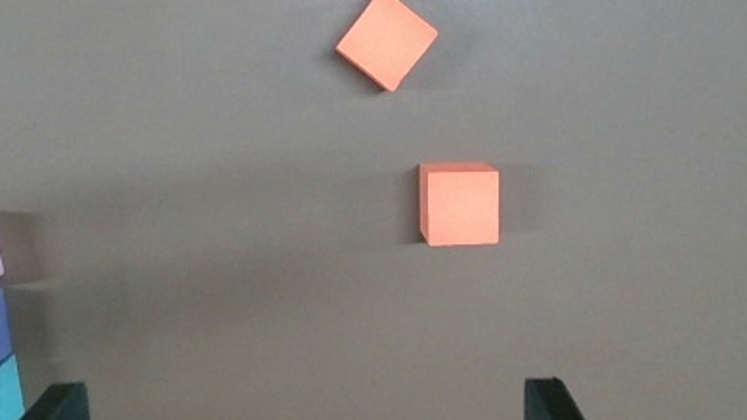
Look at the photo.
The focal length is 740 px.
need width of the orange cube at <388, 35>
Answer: 5.7 cm
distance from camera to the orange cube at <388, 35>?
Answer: 60.1 cm
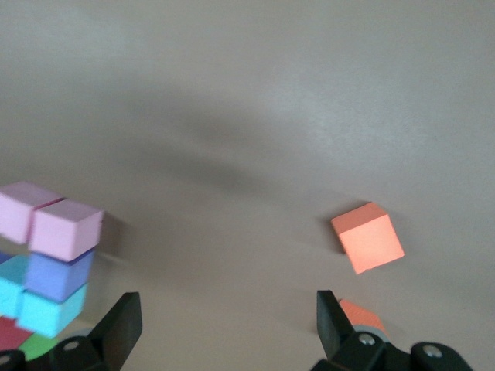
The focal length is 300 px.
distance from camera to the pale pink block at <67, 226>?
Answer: 39.6 cm
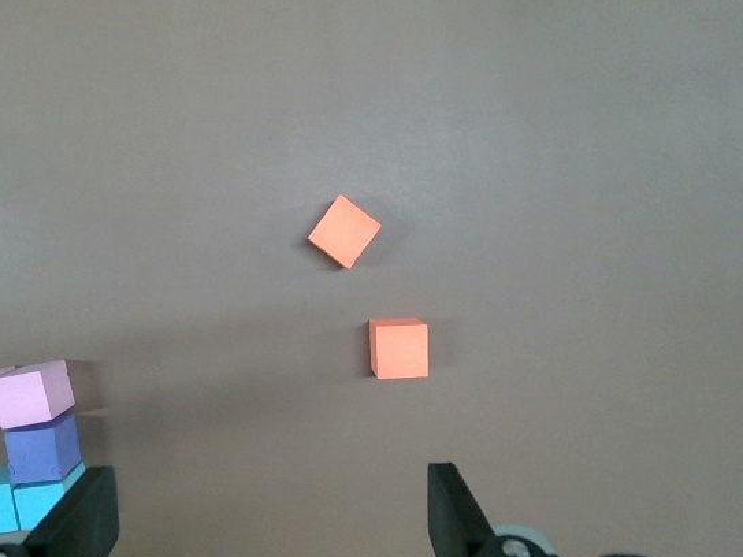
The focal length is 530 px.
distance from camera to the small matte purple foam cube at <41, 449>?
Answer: 61.4 cm
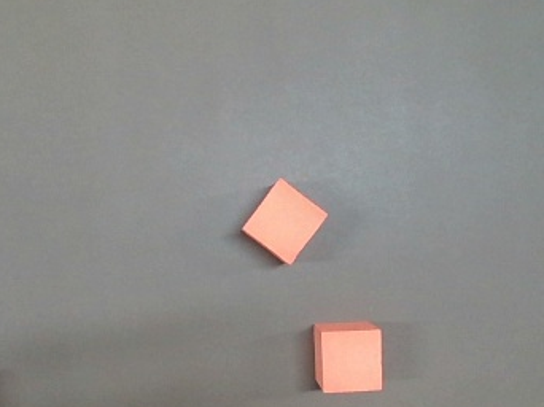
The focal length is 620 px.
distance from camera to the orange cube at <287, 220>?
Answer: 59.9 cm
